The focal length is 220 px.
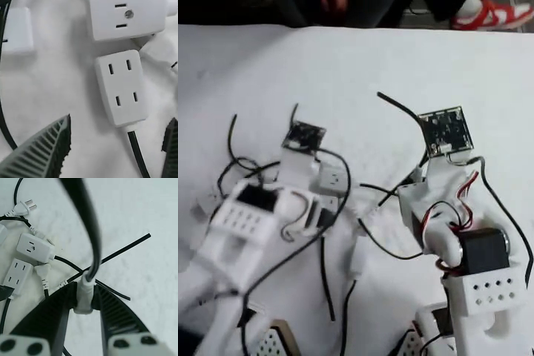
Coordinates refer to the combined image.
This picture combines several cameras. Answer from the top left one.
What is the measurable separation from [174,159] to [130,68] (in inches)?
2.20

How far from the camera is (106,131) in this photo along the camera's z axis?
0.511ft

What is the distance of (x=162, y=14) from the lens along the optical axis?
0.397 ft

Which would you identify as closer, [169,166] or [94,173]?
[169,166]

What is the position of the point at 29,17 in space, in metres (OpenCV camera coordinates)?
(-0.034, -0.041, 0.124)

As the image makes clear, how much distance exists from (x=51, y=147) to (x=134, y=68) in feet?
0.217

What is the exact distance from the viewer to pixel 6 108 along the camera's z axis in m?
0.151

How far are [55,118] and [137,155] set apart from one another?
0.061 m

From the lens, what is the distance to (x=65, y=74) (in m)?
0.147

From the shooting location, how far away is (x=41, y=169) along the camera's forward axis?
8.8 centimetres

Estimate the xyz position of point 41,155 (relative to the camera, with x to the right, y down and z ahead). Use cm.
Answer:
(-2.0, 2.8, 9.5)

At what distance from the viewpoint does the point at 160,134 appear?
157 millimetres

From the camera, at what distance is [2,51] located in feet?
0.409

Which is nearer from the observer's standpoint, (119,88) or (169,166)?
(169,166)

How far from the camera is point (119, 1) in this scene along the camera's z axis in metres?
0.116

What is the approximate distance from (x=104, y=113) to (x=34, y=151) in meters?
0.067

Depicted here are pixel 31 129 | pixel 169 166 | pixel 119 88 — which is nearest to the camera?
pixel 169 166
